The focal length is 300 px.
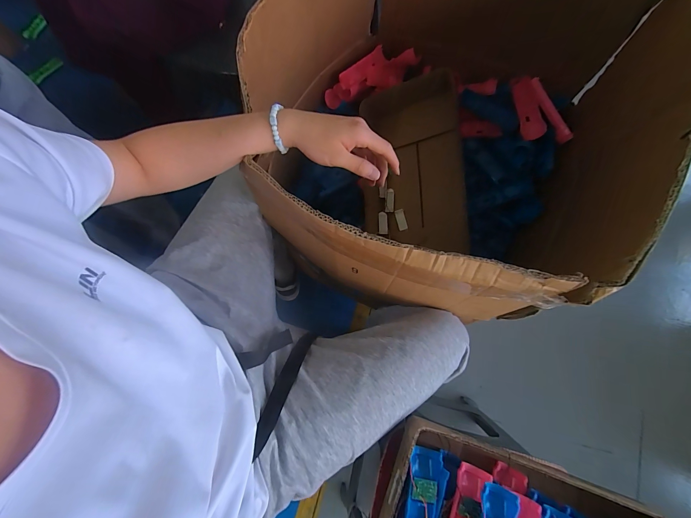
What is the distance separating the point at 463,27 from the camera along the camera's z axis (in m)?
0.699

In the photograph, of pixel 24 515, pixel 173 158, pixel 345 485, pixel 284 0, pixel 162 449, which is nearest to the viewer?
pixel 24 515

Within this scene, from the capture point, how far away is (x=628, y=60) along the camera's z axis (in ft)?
1.855

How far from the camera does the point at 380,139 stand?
1.241ft

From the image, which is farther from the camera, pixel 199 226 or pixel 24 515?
pixel 199 226

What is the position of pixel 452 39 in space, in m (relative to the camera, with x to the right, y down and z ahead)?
(0.258, -0.530, 0.731)

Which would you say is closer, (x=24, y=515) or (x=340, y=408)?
(x=24, y=515)

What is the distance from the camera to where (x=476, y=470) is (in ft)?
1.569

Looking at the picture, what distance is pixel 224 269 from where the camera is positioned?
20.46 inches

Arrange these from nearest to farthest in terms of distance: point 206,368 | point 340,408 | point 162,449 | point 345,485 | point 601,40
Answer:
point 162,449, point 206,368, point 340,408, point 601,40, point 345,485

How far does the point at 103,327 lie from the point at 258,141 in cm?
25.7

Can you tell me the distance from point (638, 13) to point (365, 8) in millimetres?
506

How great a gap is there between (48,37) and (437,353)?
7.295 feet

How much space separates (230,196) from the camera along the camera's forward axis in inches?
23.63

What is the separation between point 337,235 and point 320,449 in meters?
0.290

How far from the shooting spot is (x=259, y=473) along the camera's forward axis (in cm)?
36.7

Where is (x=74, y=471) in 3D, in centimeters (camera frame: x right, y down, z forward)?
(-15.0, 11.8, 16.7)

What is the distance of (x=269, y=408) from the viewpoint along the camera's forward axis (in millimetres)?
416

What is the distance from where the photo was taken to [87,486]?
0.562 ft

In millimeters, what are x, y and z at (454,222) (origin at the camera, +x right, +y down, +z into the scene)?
(254, -85, 702)

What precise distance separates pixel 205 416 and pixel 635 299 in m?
1.633

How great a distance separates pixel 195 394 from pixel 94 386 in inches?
4.93
